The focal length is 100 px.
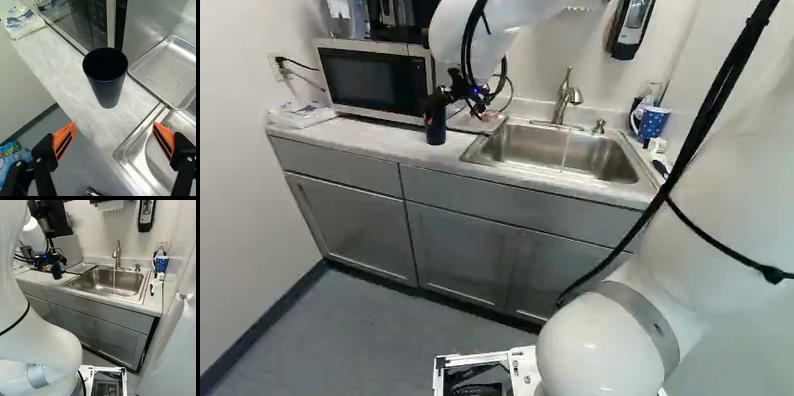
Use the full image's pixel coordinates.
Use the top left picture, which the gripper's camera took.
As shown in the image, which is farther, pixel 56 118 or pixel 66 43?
pixel 56 118

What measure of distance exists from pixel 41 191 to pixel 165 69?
458 millimetres

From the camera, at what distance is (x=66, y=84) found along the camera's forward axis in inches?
15.25

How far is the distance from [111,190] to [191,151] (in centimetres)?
101.9

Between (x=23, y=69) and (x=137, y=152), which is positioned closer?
(x=137, y=152)

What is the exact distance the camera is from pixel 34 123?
1.231 metres

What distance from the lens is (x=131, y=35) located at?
0.235 m

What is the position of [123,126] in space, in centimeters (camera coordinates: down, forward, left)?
(9.0, 28.9, -8.0)

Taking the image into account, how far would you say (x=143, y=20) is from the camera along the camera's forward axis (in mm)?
221

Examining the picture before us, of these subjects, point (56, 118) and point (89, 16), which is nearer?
point (89, 16)

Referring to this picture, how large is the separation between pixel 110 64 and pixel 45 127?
47.52 inches

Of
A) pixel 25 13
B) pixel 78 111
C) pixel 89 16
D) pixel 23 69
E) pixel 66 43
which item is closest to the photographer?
pixel 89 16

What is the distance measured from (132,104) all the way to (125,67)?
0.161m

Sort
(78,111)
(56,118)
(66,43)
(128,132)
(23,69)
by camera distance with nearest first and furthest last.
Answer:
(128,132) → (78,111) → (66,43) → (23,69) → (56,118)

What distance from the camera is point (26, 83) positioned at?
818 mm

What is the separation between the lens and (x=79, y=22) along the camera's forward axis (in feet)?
0.955

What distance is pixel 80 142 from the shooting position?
992mm

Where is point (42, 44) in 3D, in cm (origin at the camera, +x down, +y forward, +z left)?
(-24.3, 48.8, 24.9)

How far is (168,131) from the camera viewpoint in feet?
0.421

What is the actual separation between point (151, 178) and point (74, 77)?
402 millimetres

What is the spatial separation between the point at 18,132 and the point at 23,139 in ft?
0.317

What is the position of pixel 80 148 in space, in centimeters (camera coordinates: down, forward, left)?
(49.8, 96.9, 17.2)

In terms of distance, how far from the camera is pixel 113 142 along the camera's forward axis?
0.276 meters
